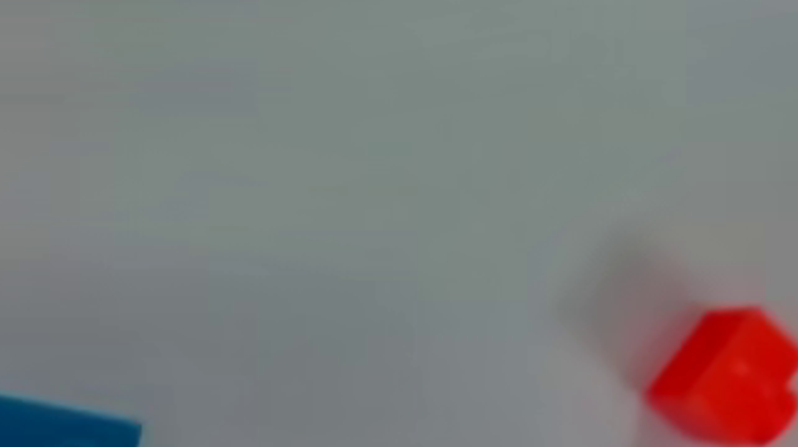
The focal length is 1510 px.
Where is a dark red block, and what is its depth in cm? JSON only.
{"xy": [724, 388], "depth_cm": 19.3}
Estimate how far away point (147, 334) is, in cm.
19.5
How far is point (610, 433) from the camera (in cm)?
20.2
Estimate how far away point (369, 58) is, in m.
0.205
